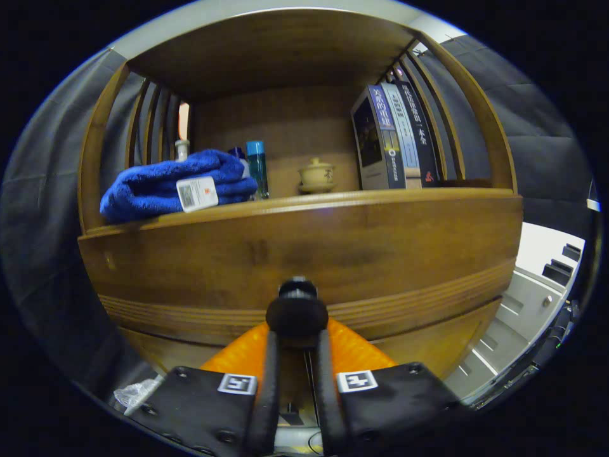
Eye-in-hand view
The camera is separated from the dark round knob at (297, 312) by 4.3 inches.
The direct distance between the small lidded cup at (316, 176) and the dark round knob at (297, 312) works out to 14.2 inches.
A string stretched from the countertop at (406, 194) to the folded blue towel at (166, 184) would measure 8.9 inches.
